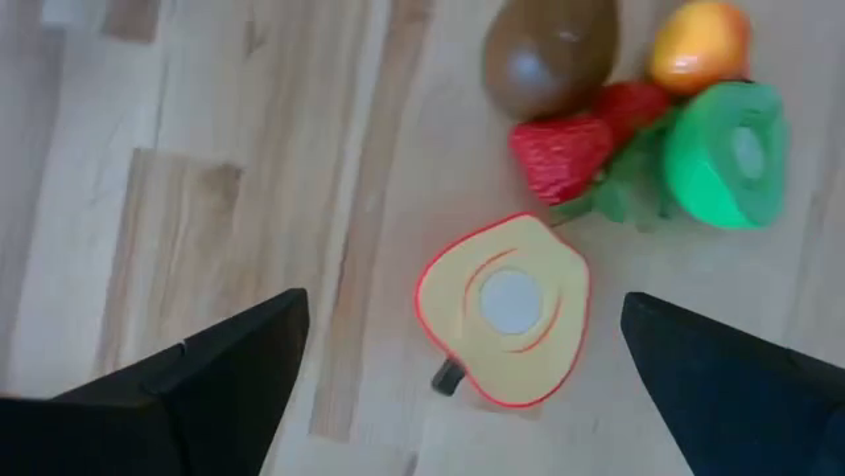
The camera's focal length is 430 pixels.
(1) Treated as a south-up map, would the apple slice at [503, 307] lie to the south of the strawberry at [565, 150]?
(A) yes
(B) no
Solution: B
(2) In standard image coordinates, where y grows downward, which of the apple slice at [503, 307] or the strawberry at [565, 150] has the smaller y value?
(A) the apple slice
(B) the strawberry
Solution: B
